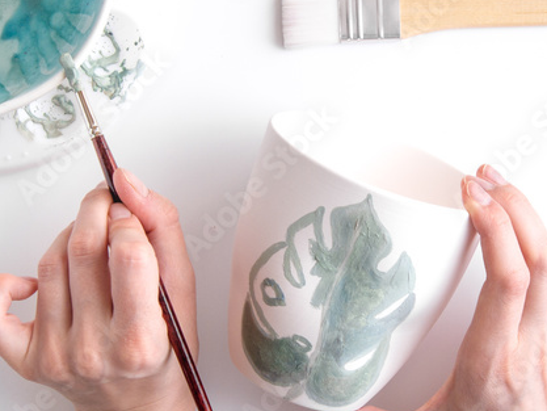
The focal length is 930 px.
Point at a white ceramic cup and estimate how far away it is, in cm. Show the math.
Pixel: (341, 259)
Endpoints: (302, 403), (375, 133)
Size in the image = √((375 − 302)² + (403 − 133)²) = 280 px
Physical size ≈ 11.2 cm
Distance = focal length × physical size / size in the image = 930 × 11.2 / 280 = 37.2 cm
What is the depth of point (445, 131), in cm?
45.4
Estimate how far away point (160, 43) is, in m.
0.444
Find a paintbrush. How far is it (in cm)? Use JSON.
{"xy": [416, 15], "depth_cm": 44.6}
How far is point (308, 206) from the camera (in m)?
0.358
